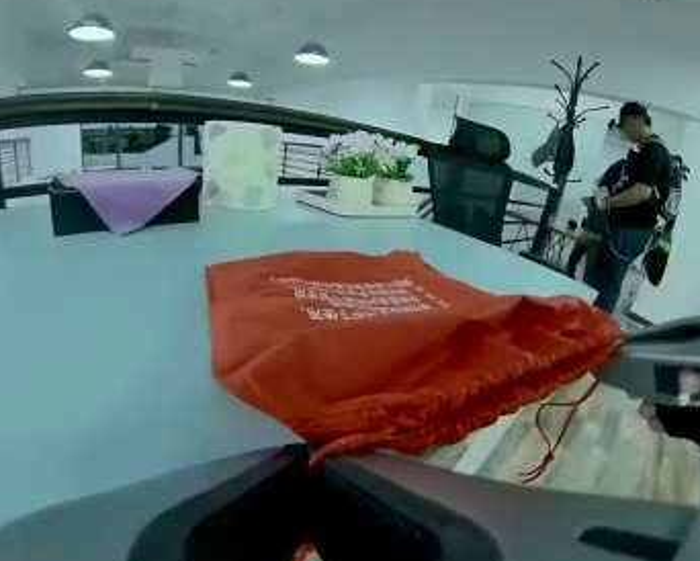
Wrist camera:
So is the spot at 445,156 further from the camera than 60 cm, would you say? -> yes
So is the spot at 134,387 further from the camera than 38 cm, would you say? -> no
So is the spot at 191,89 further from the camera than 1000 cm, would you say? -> no
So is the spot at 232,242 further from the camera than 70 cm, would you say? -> no
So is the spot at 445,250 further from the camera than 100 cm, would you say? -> no
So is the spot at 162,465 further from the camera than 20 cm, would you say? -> no
